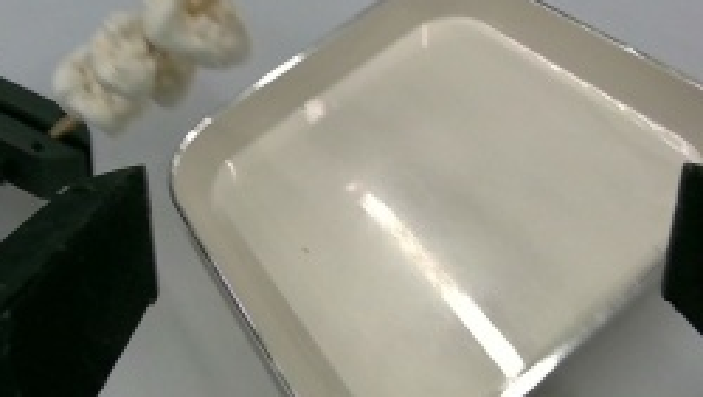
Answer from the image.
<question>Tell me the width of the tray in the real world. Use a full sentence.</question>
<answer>The tray is approximately 15.0 cm in width.</answer>
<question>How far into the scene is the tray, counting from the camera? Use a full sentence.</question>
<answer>The estimated depth of the tray from the camera is 20.7 cm.</answer>
